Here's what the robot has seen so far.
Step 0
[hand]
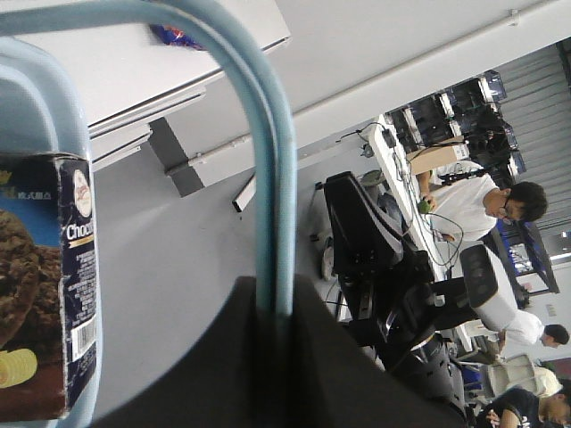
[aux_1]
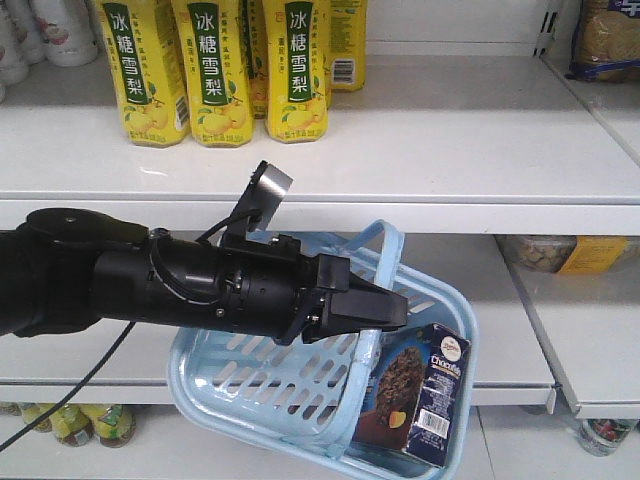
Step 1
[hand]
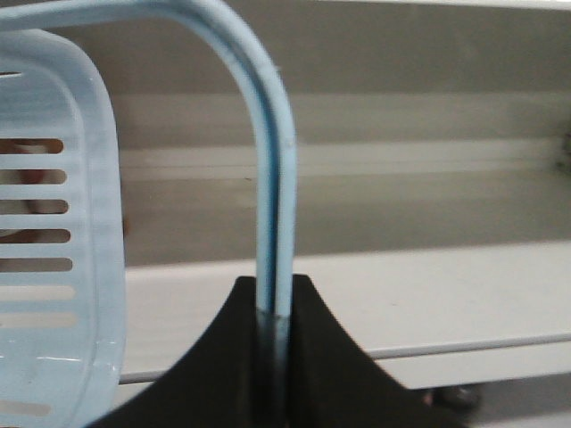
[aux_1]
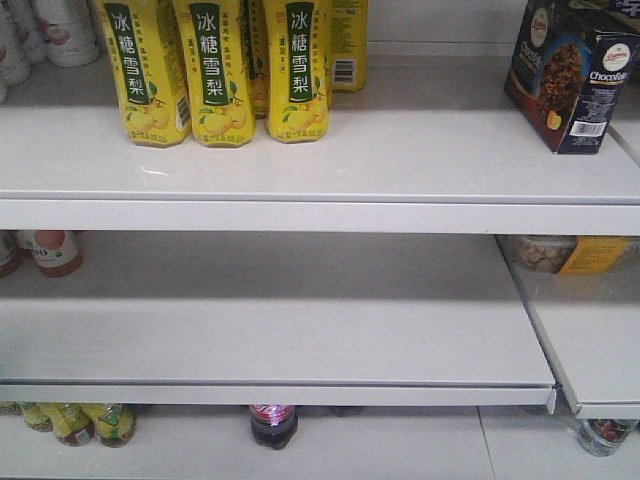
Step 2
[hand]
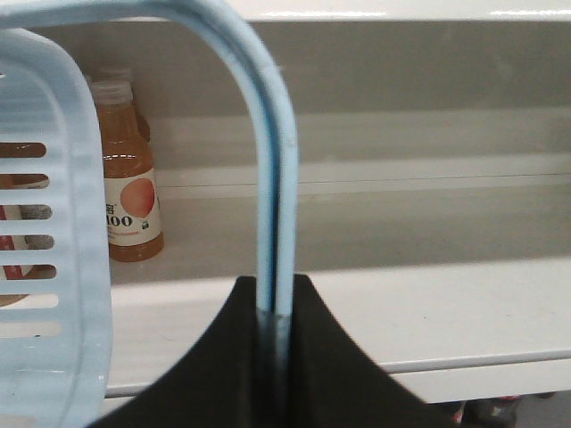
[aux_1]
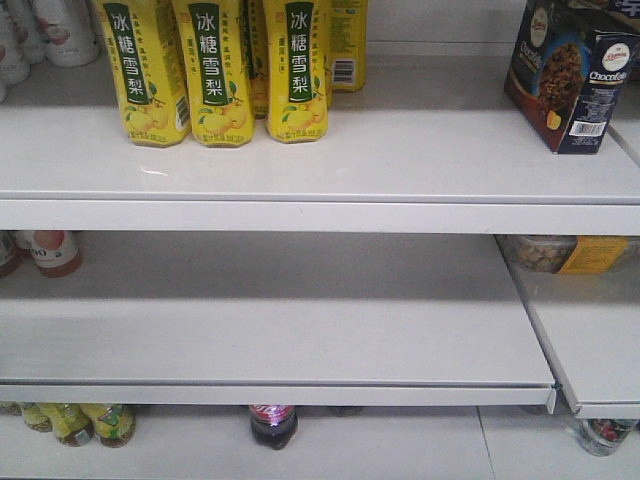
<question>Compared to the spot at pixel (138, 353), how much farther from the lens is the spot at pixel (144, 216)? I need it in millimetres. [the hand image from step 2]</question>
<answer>172 mm.</answer>
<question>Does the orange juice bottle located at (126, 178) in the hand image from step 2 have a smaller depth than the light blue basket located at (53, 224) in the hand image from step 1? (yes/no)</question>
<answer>No.</answer>
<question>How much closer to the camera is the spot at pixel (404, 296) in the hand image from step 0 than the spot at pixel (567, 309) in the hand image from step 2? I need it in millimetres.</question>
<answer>97 mm.</answer>
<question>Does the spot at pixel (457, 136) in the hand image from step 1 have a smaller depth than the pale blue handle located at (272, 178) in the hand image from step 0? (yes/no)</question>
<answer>No.</answer>
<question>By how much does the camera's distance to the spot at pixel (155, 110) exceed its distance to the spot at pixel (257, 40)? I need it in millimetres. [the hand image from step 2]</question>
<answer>477 mm.</answer>
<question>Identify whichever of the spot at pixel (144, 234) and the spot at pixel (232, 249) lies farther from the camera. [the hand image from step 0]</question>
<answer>The spot at pixel (232, 249).</answer>
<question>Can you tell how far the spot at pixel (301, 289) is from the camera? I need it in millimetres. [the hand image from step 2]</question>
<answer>106 mm.</answer>
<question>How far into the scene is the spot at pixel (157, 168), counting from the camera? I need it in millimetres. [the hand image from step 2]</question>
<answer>620 mm.</answer>
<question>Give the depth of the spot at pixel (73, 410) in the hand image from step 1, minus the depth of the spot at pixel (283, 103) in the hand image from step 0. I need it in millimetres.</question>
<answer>141 mm.</answer>
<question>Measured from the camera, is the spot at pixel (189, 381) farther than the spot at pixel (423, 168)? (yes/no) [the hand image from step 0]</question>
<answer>No.</answer>
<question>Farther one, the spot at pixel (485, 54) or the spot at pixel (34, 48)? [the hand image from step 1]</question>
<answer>The spot at pixel (485, 54).</answer>
